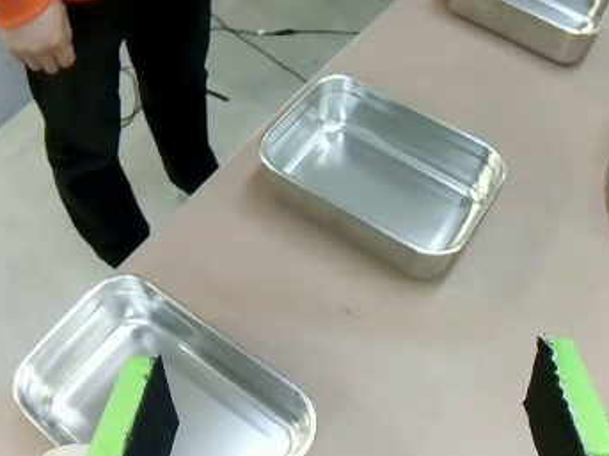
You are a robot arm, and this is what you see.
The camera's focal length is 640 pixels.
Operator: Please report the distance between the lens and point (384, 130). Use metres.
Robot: 0.567 m.
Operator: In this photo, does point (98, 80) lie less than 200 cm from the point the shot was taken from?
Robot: Yes.
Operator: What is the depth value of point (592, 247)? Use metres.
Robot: 0.536 m.
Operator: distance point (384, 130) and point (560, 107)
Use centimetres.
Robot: 20.8 cm.
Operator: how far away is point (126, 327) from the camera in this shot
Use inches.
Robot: 18.3 in.
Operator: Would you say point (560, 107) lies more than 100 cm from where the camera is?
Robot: No.
